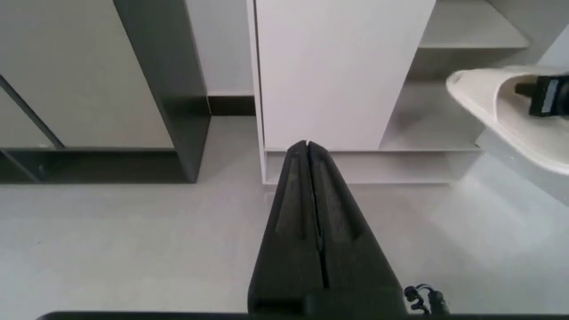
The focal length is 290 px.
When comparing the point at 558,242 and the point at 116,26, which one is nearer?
the point at 116,26

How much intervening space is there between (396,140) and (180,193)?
19.94 inches

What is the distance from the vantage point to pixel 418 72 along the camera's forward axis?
0.74 meters

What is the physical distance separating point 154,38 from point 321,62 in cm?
27.6

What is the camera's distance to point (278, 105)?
0.50 meters

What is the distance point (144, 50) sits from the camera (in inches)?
17.20

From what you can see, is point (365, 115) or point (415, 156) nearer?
point (365, 115)

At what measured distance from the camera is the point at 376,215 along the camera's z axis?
66.4 cm

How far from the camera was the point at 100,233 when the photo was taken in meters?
0.63

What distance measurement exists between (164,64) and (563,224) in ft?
3.04

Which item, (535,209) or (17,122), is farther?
(535,209)

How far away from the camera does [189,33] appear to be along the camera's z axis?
657 mm

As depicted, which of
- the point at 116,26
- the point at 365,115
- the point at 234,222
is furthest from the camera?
the point at 234,222

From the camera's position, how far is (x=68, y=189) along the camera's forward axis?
0.69m

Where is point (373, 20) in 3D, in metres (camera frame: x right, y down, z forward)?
(0.120, -0.190, 0.383)

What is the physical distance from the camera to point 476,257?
611 mm

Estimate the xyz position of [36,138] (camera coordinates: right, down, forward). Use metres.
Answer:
(-0.484, -0.050, 0.563)

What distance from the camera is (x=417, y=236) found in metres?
0.64

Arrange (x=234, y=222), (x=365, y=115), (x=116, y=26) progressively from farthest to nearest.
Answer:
(x=234, y=222)
(x=365, y=115)
(x=116, y=26)

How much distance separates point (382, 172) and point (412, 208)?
107 mm

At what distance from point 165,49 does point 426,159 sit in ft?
2.05

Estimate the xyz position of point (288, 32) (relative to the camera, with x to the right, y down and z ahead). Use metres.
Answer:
(0.007, -0.180, 0.397)

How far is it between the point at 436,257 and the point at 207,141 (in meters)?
0.62
